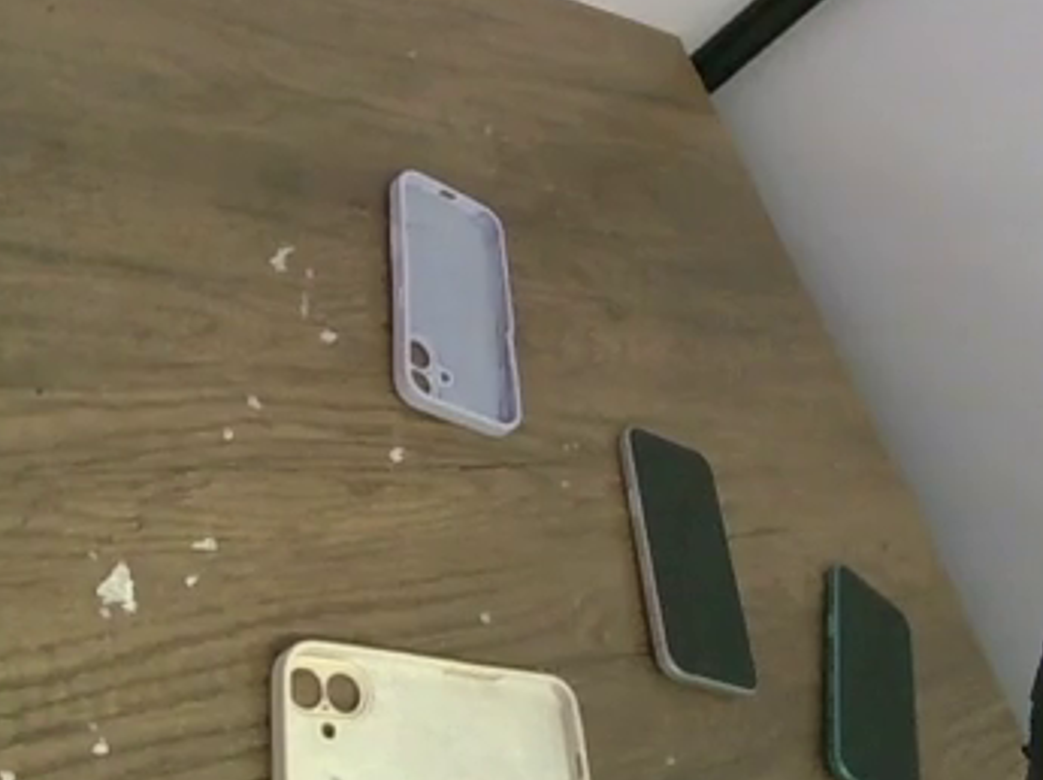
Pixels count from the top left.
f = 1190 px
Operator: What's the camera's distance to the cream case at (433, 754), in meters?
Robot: About 0.483 m
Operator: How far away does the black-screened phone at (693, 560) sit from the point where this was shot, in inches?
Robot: About 25.5 in
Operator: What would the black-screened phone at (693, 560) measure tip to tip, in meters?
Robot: About 0.142 m
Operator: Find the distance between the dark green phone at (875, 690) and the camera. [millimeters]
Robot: About 686 mm
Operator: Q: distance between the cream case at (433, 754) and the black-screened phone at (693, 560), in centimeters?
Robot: About 21.9 cm
